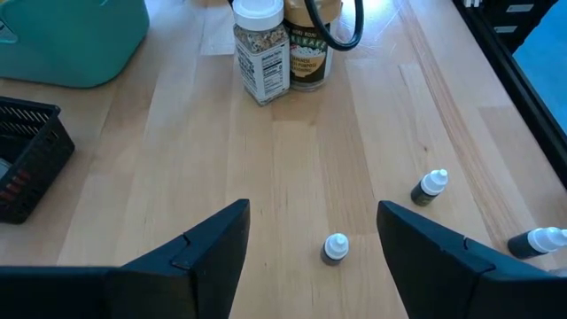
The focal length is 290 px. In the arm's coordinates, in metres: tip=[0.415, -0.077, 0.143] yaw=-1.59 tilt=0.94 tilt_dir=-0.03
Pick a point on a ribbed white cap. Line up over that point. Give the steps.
Ribbed white cap: pixel (251, 17)
Where the gripper would land: (297, 287)
Error right in the picture ≈ -0.040 m
Error up in the picture ≈ 0.189 m
Picture right, in the arm's axes = (cos(yaw), sin(yaw)) = (cos(-1.59), sin(-1.59)) = (-0.019, -1.000)
Picture up, in the arm's axes = (-sin(yaw), cos(yaw)) = (1.000, -0.019)
Move = error right · picture right + error up · picture up = -0.040 · (-0.019, -1.000) + 0.189 · (1.000, -0.019) = (0.190, 0.036) m
Target = tip + move = (0.415, -0.077) + (0.190, 0.036) = (0.605, -0.041) m
Length of the move = √(0.190² + 0.036²) = 0.193 m
Lined up already (within 0.02 m)? 0.193 ≥ 0.02, so no
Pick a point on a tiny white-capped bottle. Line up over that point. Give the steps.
Tiny white-capped bottle: pixel (431, 184)
Where the gripper would land: (297, 287)
Error right in the picture ≈ 0.112 m
Error up in the picture ≈ 0.072 m
Picture right, in the arm's axes = (cos(yaw), sin(yaw)) = (cos(-1.59), sin(-1.59)) = (-0.019, -1.000)
Picture up, in the arm's axes = (-sin(yaw), cos(yaw)) = (1.000, -0.019)
Move = error right · picture right + error up · picture up = 0.112 · (-0.019, -1.000) + 0.072 · (1.000, -0.019) = (0.070, -0.113) m
Target = tip + move = (0.415, -0.077) + (0.070, -0.113) = (0.485, -0.190) m
Length of the move = √(0.070² + (-0.113)²) = 0.133 m
Lined up already (within 0.02 m)? 0.133 ≥ 0.02, so no
